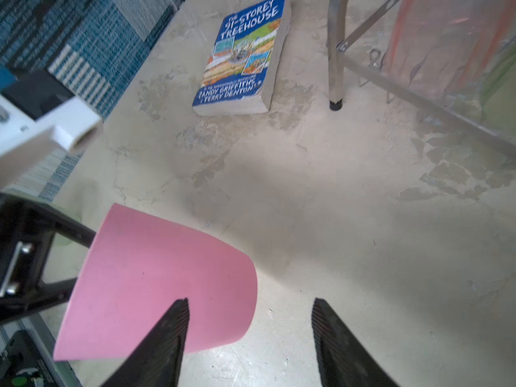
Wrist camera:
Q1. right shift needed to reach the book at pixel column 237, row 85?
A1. no

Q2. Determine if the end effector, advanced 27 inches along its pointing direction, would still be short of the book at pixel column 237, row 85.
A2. no

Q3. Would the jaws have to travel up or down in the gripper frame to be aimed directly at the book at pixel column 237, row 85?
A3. up

